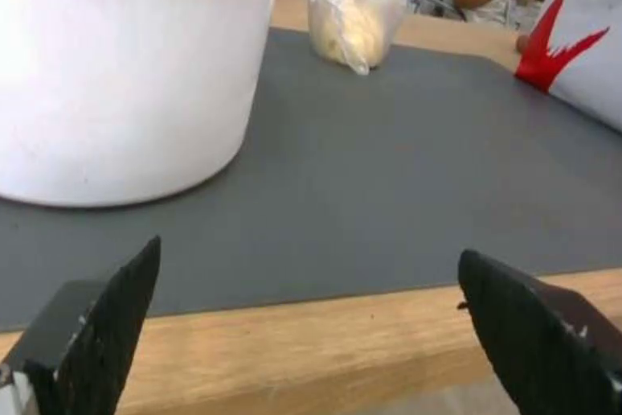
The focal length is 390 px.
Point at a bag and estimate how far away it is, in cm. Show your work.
Pixel: (355, 6)
Endpoints: (308, 22), (400, 22)
Span in the image = 400 - 308 = 92 px
True span ≈ 10.2 cm
Distance = focal length · true span / span in the image = 390 · 10.2 / 92 = 43.2 cm
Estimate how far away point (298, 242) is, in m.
0.205
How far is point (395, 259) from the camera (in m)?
0.211
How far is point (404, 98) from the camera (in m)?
0.400
